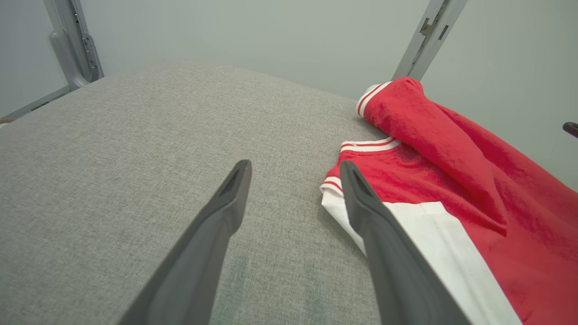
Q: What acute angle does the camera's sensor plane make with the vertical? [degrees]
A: 45
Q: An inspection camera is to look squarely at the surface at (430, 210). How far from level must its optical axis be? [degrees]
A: 80
